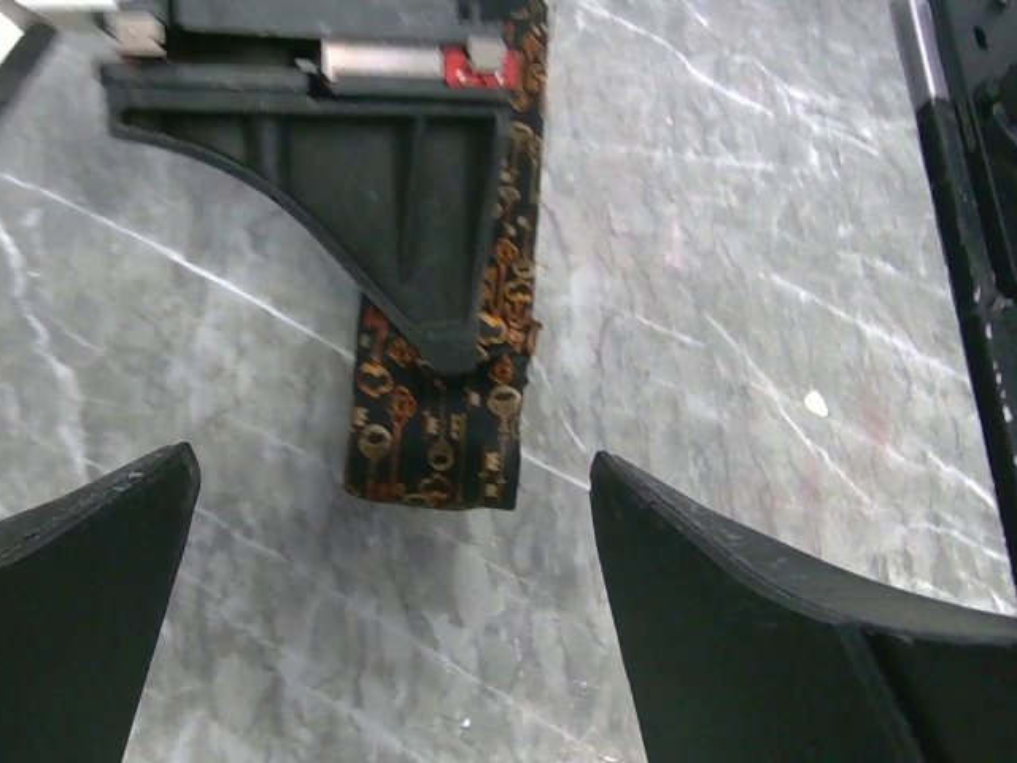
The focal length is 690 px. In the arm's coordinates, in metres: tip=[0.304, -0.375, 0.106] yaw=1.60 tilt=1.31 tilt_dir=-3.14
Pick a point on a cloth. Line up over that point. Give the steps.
Cloth: pixel (433, 452)
Where the gripper would land: (374, 546)
Error right in the picture ≈ 0.016 m
Error up in the picture ≈ 0.022 m
Picture right, in the arm's axes = (cos(yaw), sin(yaw)) = (cos(1.60), sin(1.60)) = (-0.029, 1.000)
Picture up, in the arm's axes = (-sin(yaw), cos(yaw)) = (-1.000, -0.029)
Move = error right · picture right + error up · picture up = 0.016 · (-0.029, 1.000) + 0.022 · (-1.000, -0.029) = (-0.022, 0.015) m
Target = tip + move = (0.304, -0.375) + (-0.022, 0.015) = (0.282, -0.360) m
Length of the move = √((-0.022)² + 0.015²) = 0.027 m
Lined up already (within 0.02 m)? 0.027 ≥ 0.02, so no
